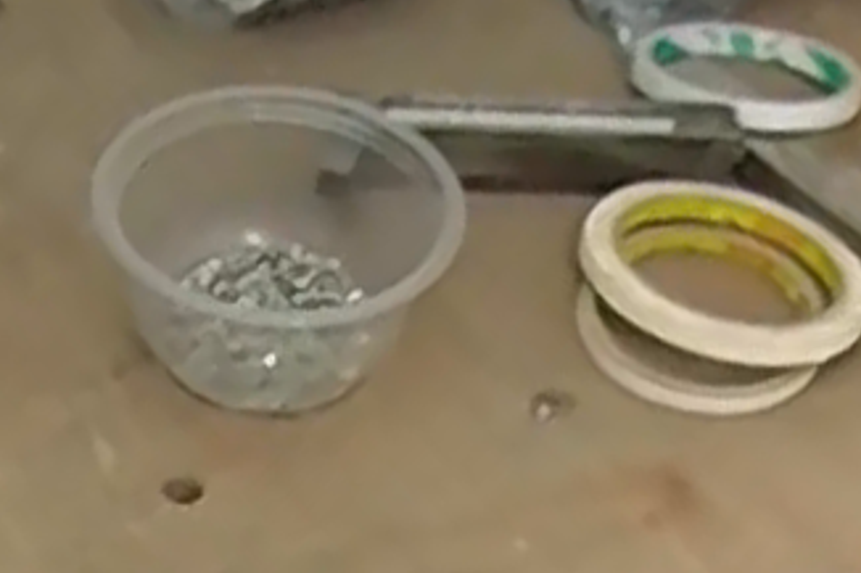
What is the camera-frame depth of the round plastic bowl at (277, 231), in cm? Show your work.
Edges: (91, 222), (466, 222)
True span parallel to the image plane ≈ 12.6 cm
Span in the image = 466 - 91 = 375 px
Focal length ≈ 1760 px
Depth = focal length × true span / span in the image = 1760 × 12.6 / 375 = 59.1 cm
